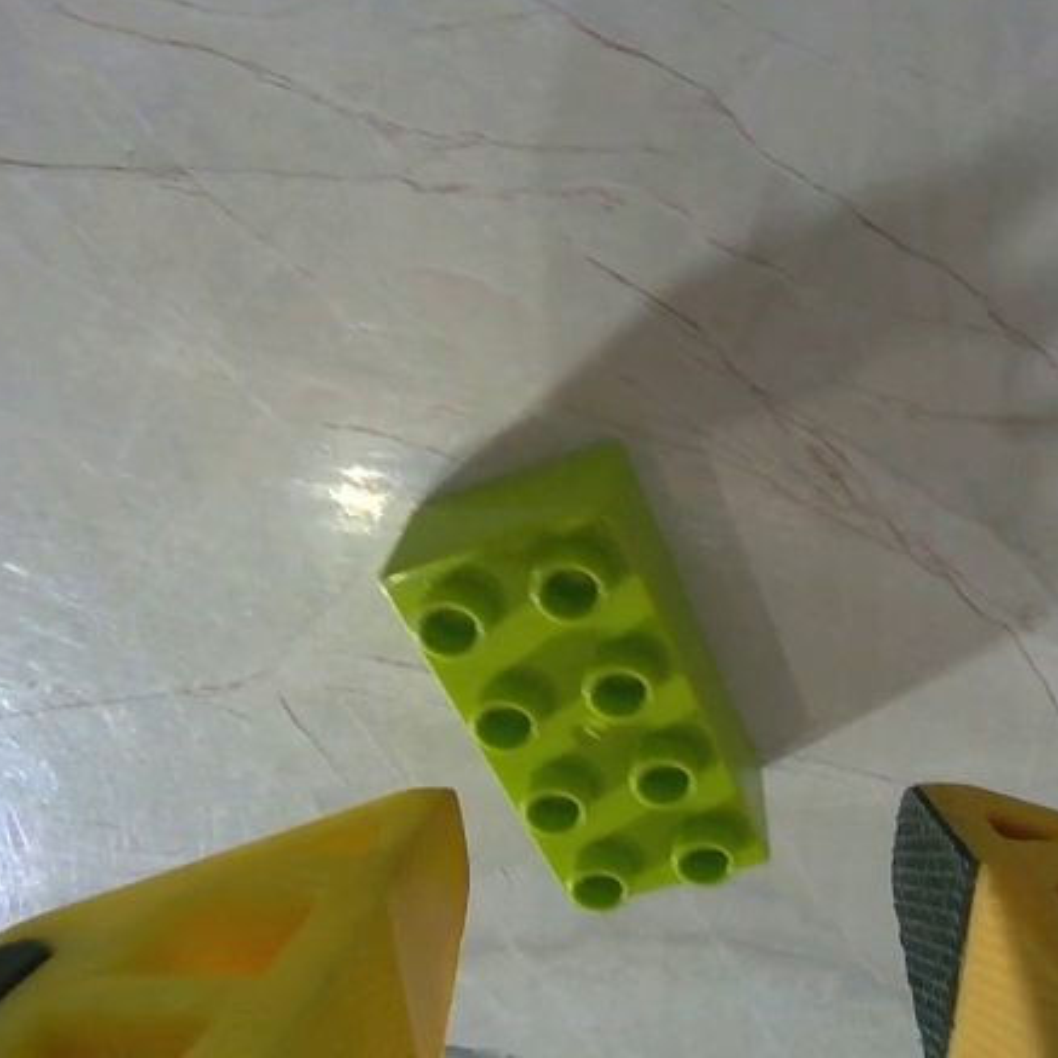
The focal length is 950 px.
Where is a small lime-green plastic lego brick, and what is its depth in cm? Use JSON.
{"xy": [536, 587], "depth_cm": 11.3}
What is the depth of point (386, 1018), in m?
0.069
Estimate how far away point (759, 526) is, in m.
0.136
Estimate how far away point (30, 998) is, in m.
0.057
